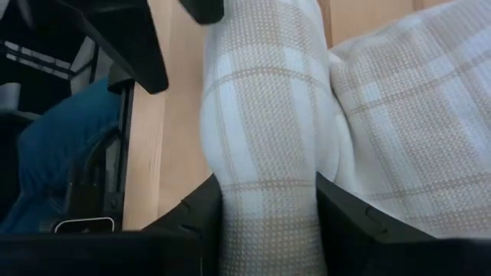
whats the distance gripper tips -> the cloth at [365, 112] 7.7 cm away.
